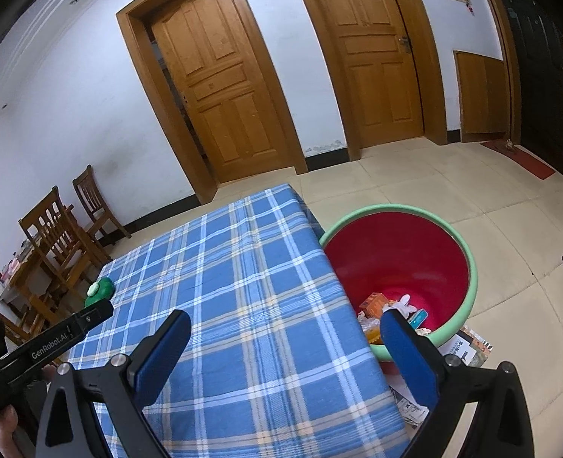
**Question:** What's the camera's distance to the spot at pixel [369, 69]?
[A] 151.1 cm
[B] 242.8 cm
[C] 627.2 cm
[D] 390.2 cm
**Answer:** A

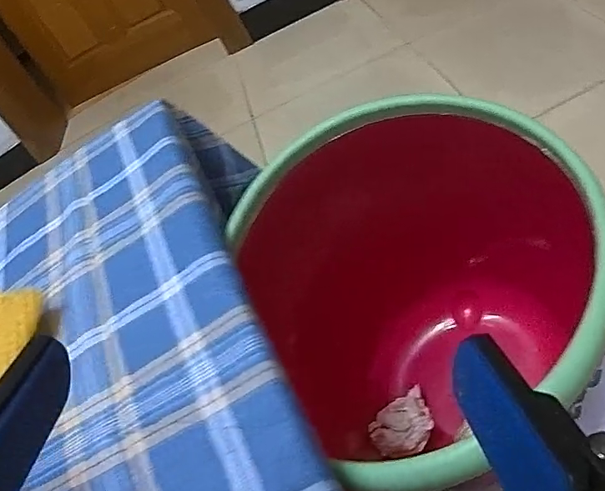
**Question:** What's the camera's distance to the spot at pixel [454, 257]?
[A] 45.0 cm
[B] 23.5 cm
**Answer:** A

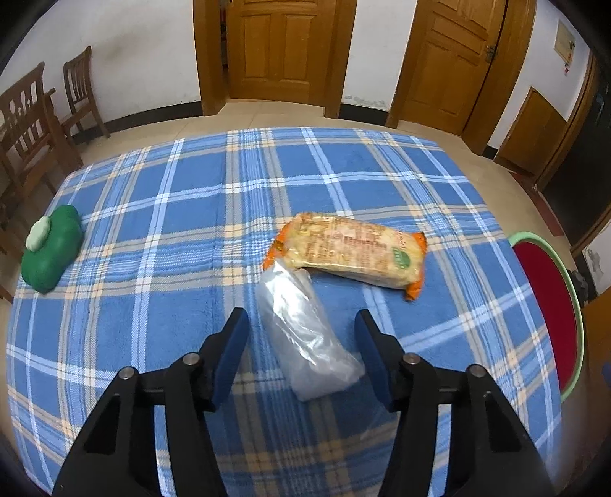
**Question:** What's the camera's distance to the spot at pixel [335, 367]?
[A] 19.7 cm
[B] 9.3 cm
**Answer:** B

